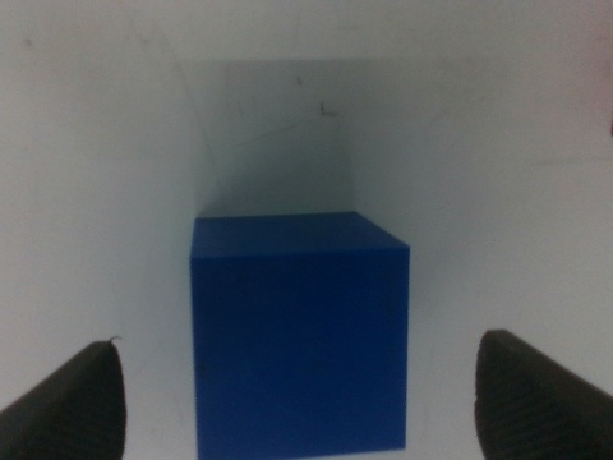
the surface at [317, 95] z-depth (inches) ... 6.6
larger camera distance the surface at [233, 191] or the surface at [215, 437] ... surface at [233, 191]
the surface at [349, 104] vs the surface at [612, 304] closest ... surface at [349, 104]
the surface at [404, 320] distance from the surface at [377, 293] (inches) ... 0.4
